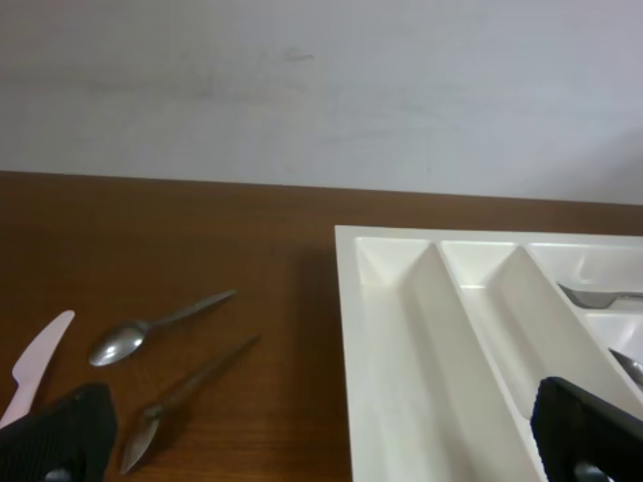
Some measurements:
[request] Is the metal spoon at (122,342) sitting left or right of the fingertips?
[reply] Hmm, left.
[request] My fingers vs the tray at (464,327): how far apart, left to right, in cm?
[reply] About 10.1cm to the right, I think.
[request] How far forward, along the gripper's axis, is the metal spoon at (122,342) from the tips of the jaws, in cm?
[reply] 19.0cm or so.
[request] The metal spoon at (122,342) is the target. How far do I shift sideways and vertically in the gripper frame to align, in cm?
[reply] Move the gripper 15.1cm to the left and 13.4cm down.
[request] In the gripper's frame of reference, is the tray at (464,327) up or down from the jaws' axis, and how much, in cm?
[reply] The up/down move of the end effector in its own frame that lines it up with the tray at (464,327) is 12.5cm down.
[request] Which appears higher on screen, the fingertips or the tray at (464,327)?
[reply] The tray at (464,327) is higher in the photo.
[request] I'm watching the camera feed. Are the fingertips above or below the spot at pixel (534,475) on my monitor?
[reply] In the picture, the fingertips are above the spot at pixel (534,475).
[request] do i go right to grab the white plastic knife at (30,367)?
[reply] no
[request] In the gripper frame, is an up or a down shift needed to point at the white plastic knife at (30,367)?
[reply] It's down in the gripper's frame.
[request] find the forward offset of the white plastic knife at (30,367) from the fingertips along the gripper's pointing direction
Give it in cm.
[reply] Around 17.2cm forward.
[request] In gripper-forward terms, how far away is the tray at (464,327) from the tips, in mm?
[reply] About 197mm, forward only.
